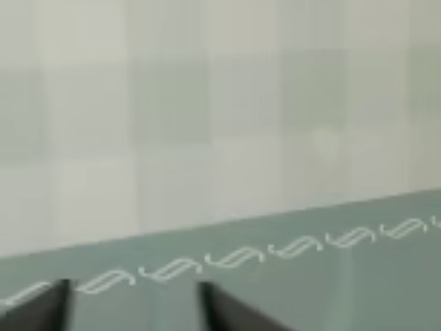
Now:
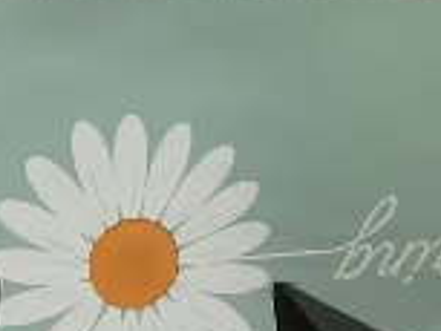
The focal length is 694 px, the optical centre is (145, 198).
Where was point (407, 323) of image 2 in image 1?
out of view
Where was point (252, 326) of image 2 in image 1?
out of view
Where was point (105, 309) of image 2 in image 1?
out of view
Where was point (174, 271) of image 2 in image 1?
out of view
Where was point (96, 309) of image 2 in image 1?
out of view
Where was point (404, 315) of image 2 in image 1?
out of view
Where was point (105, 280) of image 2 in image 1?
out of view
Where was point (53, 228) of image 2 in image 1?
out of view
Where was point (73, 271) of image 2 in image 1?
out of view
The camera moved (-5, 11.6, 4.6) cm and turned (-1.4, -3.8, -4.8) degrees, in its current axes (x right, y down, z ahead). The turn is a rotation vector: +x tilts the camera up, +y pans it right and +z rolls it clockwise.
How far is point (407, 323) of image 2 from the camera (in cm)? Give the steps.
Same point in image 1: out of view, so can't triangulate
Depth by eye ≈ 32.7 cm
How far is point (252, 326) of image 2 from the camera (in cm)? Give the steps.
Same point in image 1: out of view, so can't triangulate
Depth by eye ≈ 30.1 cm
